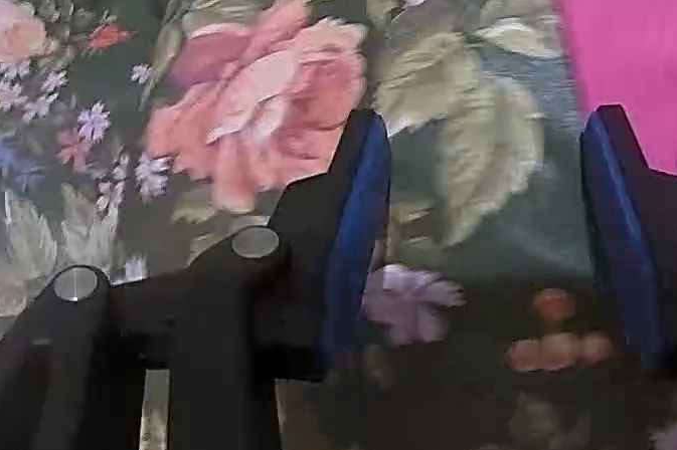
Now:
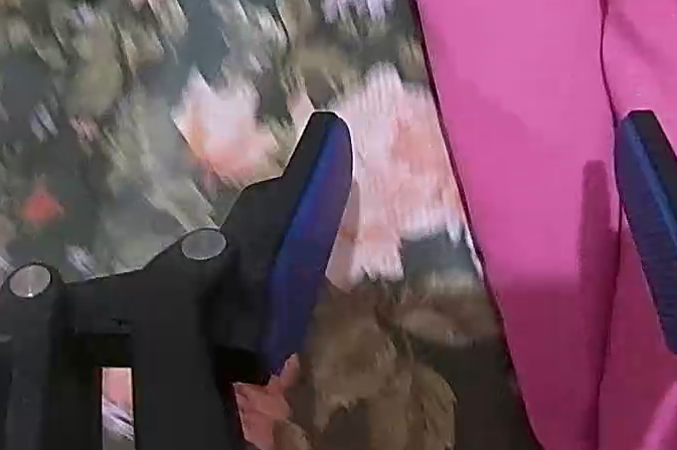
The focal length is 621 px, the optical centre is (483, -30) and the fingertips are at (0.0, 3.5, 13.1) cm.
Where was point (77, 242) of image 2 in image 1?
[138, 61]
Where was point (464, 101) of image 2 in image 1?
out of view
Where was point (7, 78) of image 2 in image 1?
out of view
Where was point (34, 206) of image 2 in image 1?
[97, 35]
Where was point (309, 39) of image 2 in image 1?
out of view
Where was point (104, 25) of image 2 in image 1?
out of view
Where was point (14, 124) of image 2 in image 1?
out of view
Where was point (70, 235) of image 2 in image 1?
[131, 56]
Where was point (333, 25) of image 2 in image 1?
out of view
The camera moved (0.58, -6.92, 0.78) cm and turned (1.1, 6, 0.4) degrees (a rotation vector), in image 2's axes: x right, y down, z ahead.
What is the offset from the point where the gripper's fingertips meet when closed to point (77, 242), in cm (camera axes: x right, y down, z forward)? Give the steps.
Match in image 1: (138, 61)
Lens distortion: too large to triangulate
Estimated depth ≈ 19.1 cm
Right of the camera ≈ -16.3 cm
Down from the camera ≈ 10.9 cm
From the fingertips = (right, down, depth) − fingertips = (-16.3, 10.9, 19.1) − (0.0, 3.5, 13.1) = (-16.3, 7.4, 6.0) cm
Between the fingers? no
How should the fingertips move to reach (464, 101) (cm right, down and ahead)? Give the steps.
Match in image 1: out of view, so can't triangulate
Estimated depth ≈ 15.5 cm
Right of the camera = (x − centre x) × depth / focal length = (464 − 483) × 15.5 / 621 = -0.5 cm
Down from the camera = (y − centre y) × depth / focal length = (101 − (-30)) × 15.5 / 621 = 3.3 cm
From the fingertips = (right, down, depth) − fingertips = (-0.5, 3.3, 15.5) − (0.0, 3.5, 13.1) = (-0.5, -0.2, 2.4) cm
Between the fingers? no
